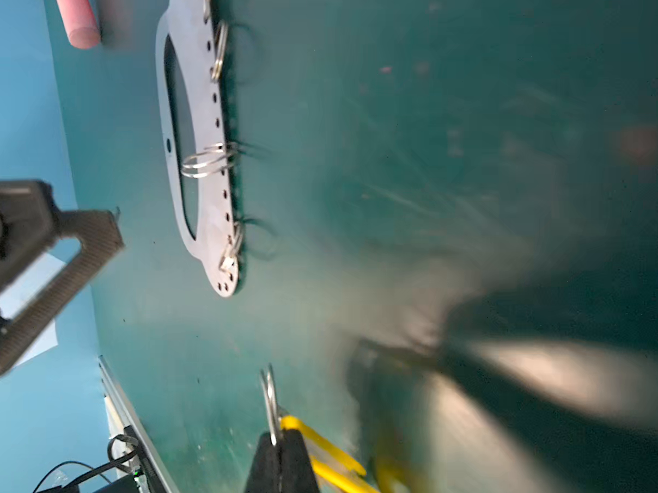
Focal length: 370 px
camera to the surface at 248,366 distance pls
(in millimeters)
Answer: 183
Which object, the surface at 568,339 or the surface at 201,480, has more distance to the camera?
Answer: surface at 201,480
distance from camera to the surface at 342,206? (in millimeters)
Answer: 116
What distance separates the surface at 308,488 from the camera? (in millimeters)
Answer: 74
Now determine: the surface at 170,127 or the surface at 600,353, which is farther from the camera?
Answer: surface at 170,127
